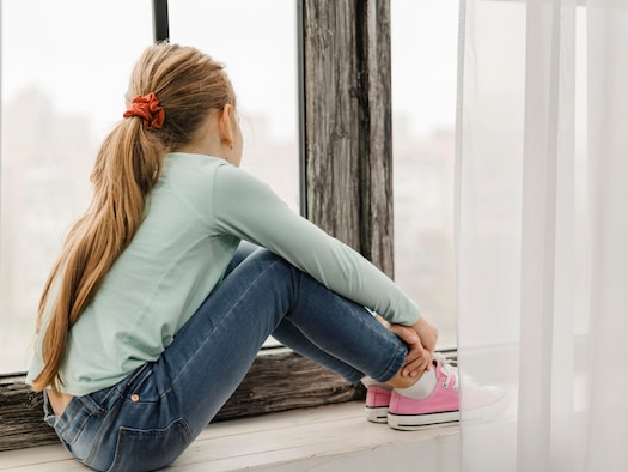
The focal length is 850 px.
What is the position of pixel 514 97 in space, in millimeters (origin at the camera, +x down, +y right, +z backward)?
(-194, 282, -1197)

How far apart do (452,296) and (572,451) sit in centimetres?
72

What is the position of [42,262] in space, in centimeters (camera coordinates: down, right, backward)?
(5, -48, -150)

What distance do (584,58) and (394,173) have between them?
676 mm

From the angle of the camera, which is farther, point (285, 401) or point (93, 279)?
point (285, 401)

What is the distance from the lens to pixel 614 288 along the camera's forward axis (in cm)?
117

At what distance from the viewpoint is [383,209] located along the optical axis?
172cm

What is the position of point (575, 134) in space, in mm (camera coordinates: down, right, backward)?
(-141, 365, -1189)

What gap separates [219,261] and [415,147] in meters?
0.62

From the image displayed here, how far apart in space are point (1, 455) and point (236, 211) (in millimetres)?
574

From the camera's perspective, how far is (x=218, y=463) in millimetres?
1325

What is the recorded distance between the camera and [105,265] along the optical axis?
1312mm

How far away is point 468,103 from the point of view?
47.9 inches

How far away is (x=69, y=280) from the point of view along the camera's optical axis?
4.30ft

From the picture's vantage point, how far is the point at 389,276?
1.73 metres

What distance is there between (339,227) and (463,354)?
0.52 metres

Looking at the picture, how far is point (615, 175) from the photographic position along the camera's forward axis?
3.81 feet

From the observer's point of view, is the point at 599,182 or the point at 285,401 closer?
the point at 599,182

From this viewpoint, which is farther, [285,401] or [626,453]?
[285,401]

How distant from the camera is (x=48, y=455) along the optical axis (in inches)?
55.5

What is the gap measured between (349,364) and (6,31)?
32.4 inches
